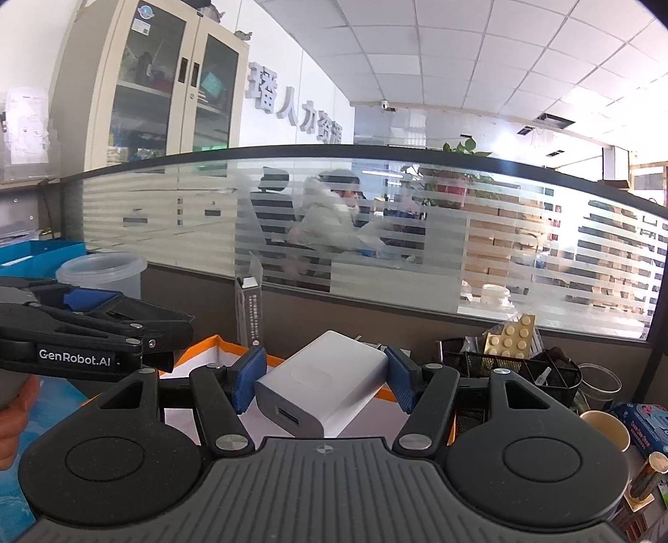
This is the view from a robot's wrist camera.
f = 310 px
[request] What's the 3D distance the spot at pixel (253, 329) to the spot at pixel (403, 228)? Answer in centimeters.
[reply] About 25.4 cm.
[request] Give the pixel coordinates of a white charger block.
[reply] (321, 392)
